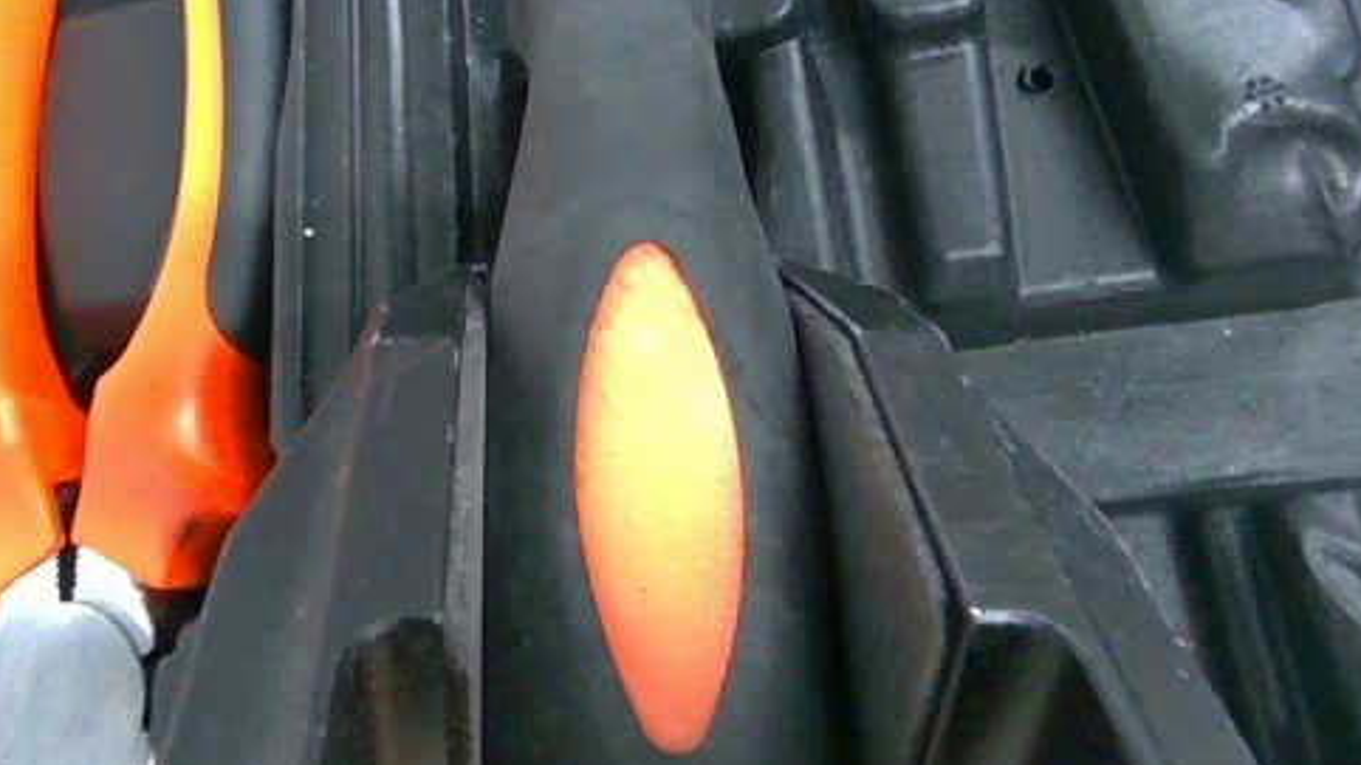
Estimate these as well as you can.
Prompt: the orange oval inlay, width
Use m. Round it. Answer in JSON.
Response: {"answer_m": 0.01}

